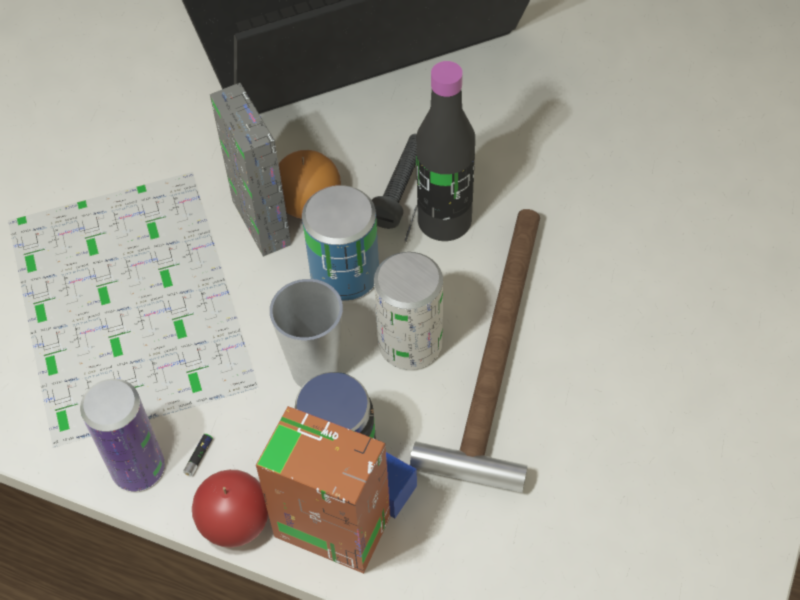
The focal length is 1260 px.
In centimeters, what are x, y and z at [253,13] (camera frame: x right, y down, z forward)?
(-18.1, -35.3, 155.4)

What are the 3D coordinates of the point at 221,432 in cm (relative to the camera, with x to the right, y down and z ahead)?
(-17.7, 13.1, 124.9)

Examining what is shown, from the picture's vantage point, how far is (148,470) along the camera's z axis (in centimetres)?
119.0

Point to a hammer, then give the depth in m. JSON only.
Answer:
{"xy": [489, 380], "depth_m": 1.246}

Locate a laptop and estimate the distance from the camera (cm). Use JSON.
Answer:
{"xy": [335, 40], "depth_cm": 135.1}

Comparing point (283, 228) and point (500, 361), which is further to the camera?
point (283, 228)

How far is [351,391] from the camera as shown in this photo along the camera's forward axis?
3.764 feet

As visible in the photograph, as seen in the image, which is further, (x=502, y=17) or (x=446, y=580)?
(x=502, y=17)

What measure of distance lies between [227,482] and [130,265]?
325 millimetres

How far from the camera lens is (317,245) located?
4.118 feet

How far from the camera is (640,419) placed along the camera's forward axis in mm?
1248

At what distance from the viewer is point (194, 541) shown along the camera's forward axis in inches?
46.72

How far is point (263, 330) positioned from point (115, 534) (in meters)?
0.984

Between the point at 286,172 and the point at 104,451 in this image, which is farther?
the point at 286,172

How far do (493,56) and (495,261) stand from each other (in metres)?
0.302

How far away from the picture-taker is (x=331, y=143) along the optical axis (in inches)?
57.17

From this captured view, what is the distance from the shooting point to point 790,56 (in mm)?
1512

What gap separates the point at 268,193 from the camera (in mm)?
1286

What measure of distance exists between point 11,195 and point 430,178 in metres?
0.487
